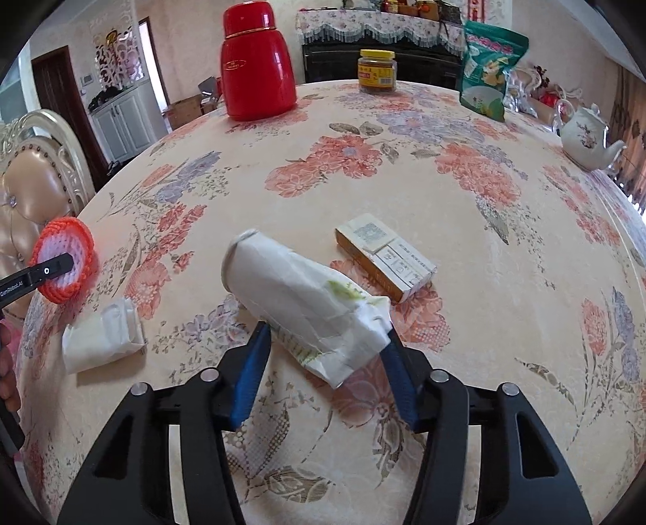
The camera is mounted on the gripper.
What's the distance from my viewpoint to the crushed paper cup located at (306,299)? Round it. Answer in a sentence.
That's 4 inches.

is pixel (156,322) behind pixel (310,269) depth-wise
Reply YES or NO.
YES

If I'm looking through this camera, how far away is pixel (143,210)? Round it. Answer in a sentence.
I'd estimate 9 inches.

Does pixel (222,87) appear closer to the camera than pixel (147,380) in this picture? Reply YES or NO.
NO

Next: pixel (270,299) or pixel (432,259), which is closer to the camera? Answer in a sentence.
Pixel (270,299) is closer to the camera.

